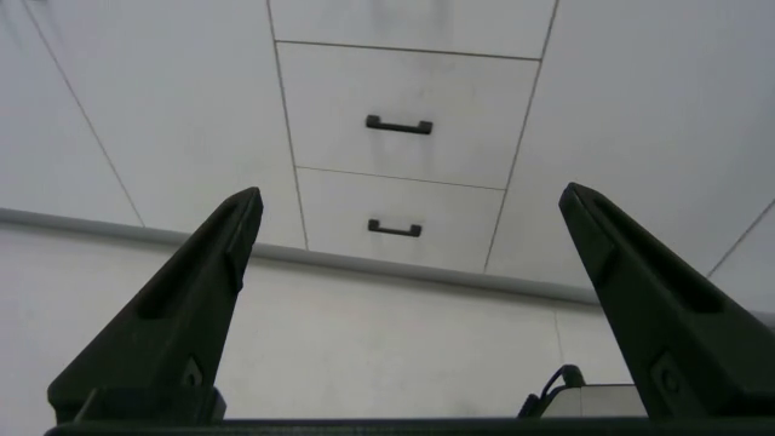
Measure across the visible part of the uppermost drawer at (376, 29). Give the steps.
Real span ≈ 37.1 cm
Edges: (275, 29), (546, 29)
Apparent span = 546 − 275 = 271 px
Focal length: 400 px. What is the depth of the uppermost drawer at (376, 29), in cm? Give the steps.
Distance from the camera = focal length × real span ÷ apparent span = 400 × 37.1 ÷ 271 = 54.8 cm
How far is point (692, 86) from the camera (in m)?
0.515
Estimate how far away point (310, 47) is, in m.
0.575
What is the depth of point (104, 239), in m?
1.005
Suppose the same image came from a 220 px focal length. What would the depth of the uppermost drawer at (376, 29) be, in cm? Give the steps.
Distance from the camera = focal length × real span ÷ apparent span = 220 × 37.1 ÷ 271 = 30.1 cm
